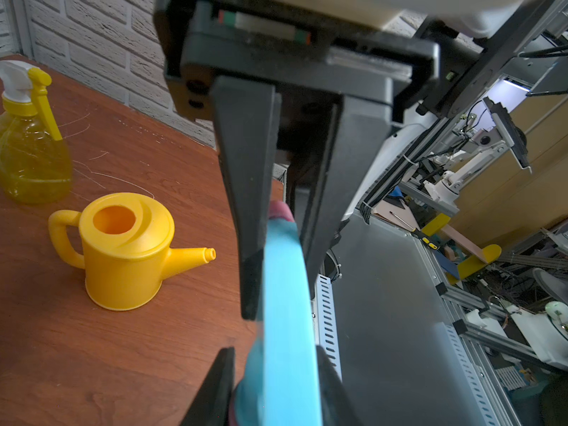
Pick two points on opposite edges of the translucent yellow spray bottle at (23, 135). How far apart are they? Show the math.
Actual span ≈ 17.6 cm
Edge pixels: (5, 60), (40, 202)
Span in the image = sqrt((40 - 5)^2 + (202 - 60)^2) = 146 px
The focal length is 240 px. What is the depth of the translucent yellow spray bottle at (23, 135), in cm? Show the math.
Depth = focal length * actual span / span in the image = 240 * 17.6 / 146 = 28.9 cm
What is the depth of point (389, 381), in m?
0.434
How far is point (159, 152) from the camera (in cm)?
55.1
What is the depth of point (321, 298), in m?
0.485
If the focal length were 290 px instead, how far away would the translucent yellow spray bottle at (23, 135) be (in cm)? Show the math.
Depth = focal length * actual span / span in the image = 290 * 17.6 / 146 = 35.0 cm
